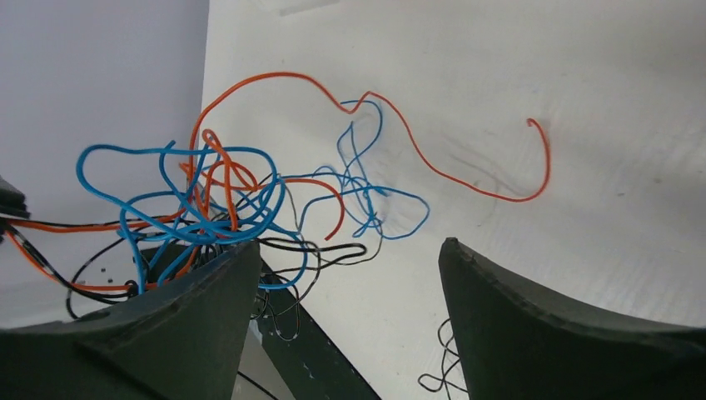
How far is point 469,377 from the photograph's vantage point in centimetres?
11.3

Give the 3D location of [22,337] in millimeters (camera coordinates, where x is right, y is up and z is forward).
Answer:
(-38, -16, 42)

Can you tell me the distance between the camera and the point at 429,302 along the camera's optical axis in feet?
0.965

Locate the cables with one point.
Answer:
(216, 200)

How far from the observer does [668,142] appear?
0.174 meters

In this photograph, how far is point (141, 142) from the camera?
0.720m

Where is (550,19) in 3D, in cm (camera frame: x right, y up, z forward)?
(12.0, 10.6, 21.0)

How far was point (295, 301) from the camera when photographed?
45.7cm

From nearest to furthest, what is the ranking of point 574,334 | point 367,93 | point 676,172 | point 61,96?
point 574,334 < point 676,172 < point 367,93 < point 61,96

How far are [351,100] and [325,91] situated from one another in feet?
0.146

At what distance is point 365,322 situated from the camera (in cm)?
35.6

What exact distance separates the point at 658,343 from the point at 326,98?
1.185 feet

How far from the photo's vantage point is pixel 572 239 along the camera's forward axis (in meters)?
0.210

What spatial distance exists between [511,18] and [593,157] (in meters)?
0.102

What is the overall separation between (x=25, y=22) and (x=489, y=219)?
0.720m

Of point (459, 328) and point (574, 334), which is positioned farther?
point (459, 328)

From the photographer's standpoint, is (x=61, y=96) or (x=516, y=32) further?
(x=61, y=96)

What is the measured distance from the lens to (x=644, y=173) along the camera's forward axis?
182mm

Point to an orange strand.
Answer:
(450,177)
